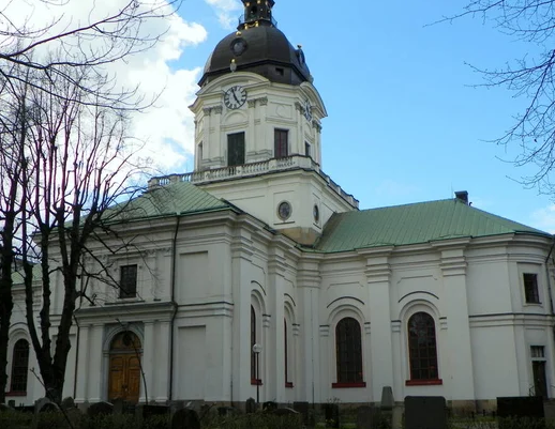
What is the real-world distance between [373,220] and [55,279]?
17.7m

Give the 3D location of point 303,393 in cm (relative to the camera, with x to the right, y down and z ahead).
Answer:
(133, 903, 3326)

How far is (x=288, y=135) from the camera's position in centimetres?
3867

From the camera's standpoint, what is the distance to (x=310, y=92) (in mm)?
40410

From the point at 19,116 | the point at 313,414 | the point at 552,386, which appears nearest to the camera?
the point at 19,116

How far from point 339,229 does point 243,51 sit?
12.4 metres

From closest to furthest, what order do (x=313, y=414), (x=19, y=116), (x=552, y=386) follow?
(x=19, y=116), (x=313, y=414), (x=552, y=386)

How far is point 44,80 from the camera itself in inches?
368

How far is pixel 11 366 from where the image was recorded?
3476cm

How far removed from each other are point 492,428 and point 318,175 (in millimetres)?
24720

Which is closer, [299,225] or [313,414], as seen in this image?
[313,414]

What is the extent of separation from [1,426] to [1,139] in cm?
675

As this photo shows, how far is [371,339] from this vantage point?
33.4 meters

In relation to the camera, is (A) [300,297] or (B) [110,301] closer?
(B) [110,301]

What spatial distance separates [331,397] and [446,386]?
5.78 meters

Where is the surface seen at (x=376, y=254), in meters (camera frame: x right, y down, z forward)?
(5.12, 2.05, 33.99)

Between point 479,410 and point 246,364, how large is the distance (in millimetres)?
11425

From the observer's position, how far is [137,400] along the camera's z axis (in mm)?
28148

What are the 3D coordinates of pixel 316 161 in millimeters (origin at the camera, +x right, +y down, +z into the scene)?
(2430, -3330, 40866)

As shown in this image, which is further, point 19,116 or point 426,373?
point 426,373

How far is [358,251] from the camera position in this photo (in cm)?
3461

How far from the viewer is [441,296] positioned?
32874 millimetres

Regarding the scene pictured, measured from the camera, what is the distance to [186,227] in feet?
95.6
